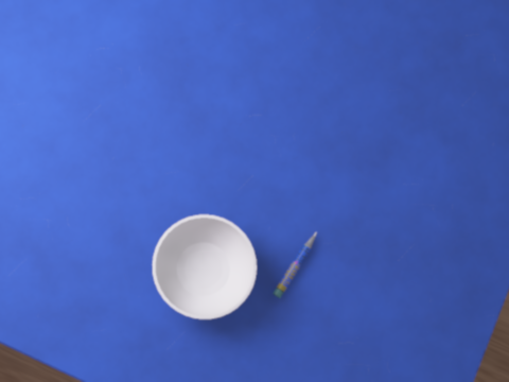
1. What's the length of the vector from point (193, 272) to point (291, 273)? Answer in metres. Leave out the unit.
0.11
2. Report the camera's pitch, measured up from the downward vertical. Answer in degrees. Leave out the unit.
11
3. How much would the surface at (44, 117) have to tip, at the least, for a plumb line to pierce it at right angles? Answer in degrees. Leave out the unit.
0
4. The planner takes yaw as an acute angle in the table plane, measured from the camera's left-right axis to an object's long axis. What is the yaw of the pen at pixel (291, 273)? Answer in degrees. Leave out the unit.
58
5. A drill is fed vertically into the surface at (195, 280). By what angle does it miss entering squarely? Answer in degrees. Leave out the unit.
0
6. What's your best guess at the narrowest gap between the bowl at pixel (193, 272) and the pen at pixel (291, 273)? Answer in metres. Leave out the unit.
0.04
